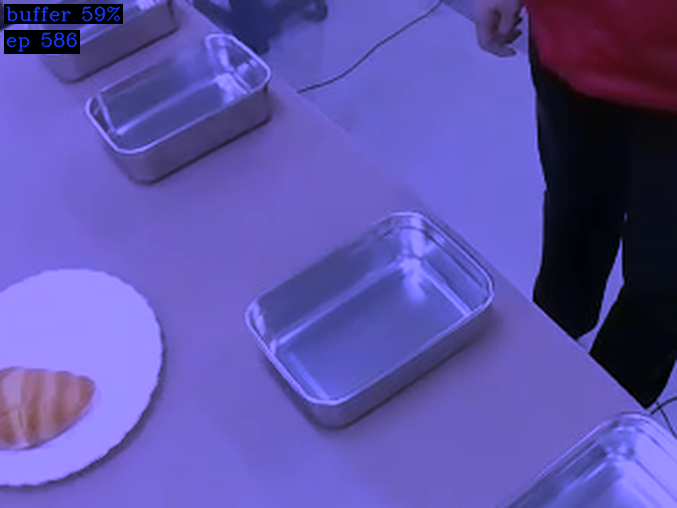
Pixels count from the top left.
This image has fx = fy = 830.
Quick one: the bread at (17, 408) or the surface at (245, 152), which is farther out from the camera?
the surface at (245, 152)
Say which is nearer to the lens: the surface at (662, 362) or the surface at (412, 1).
the surface at (662, 362)
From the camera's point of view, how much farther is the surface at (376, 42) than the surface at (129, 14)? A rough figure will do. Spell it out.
one hundred forty centimetres
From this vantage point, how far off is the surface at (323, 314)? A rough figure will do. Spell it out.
seventy-two centimetres
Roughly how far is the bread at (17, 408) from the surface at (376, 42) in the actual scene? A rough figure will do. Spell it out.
two hundred two centimetres
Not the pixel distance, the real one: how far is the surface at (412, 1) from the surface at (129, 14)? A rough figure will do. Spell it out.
one hundred sixty-nine centimetres
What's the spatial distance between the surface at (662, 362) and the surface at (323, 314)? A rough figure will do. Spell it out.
eighty-eight centimetres
